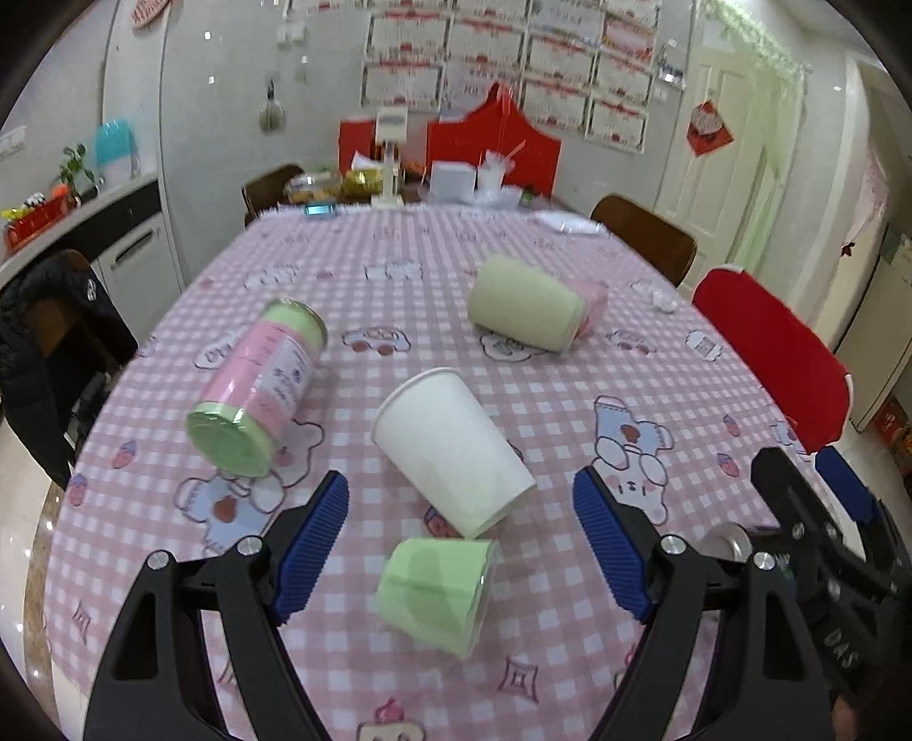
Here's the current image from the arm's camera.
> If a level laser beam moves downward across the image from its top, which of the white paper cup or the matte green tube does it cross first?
The matte green tube
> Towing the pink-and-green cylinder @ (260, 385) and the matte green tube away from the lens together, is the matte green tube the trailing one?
No
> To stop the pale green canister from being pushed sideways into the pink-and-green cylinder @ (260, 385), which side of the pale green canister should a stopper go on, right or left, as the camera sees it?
Left
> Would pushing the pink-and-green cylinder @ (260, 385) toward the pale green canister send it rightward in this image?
Yes
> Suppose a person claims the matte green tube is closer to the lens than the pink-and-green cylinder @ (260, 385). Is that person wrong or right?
Wrong
